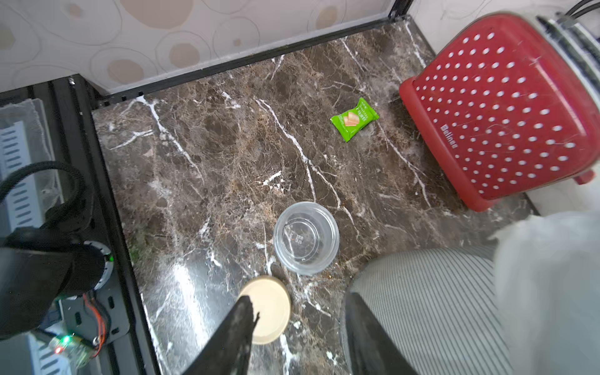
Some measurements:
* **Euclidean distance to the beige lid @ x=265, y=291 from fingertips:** 24 cm
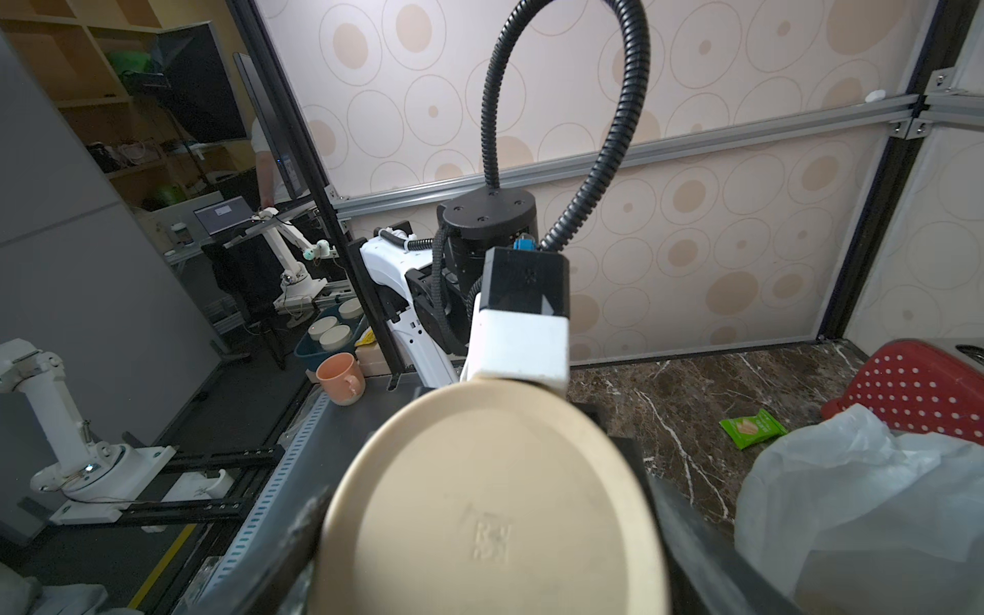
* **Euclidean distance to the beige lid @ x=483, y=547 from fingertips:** 3 cm
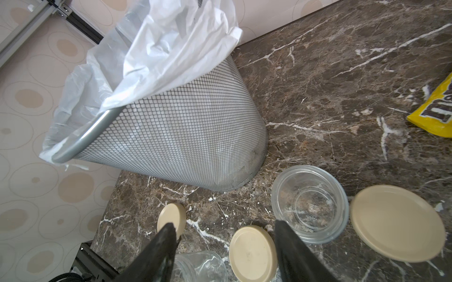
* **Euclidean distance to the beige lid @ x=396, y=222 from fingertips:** 24 cm
